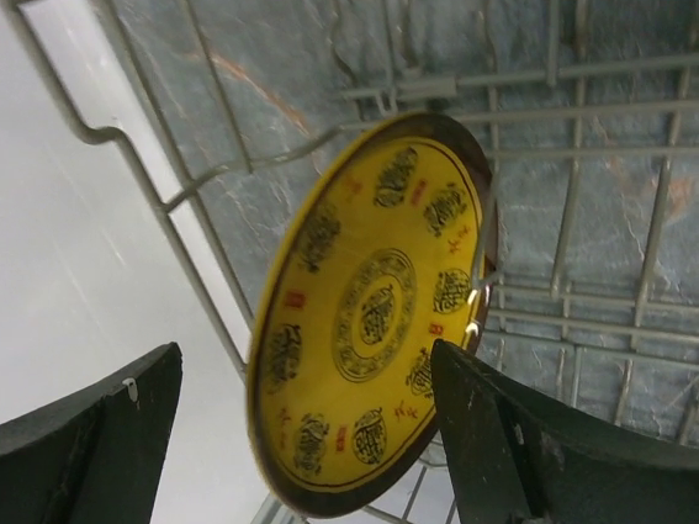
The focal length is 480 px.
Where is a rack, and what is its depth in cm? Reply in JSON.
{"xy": [591, 335], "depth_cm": 23.3}
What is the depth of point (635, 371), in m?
0.234
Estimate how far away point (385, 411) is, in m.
0.212
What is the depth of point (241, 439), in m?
0.436
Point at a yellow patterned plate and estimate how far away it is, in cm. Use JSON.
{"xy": [369, 280], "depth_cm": 18.3}
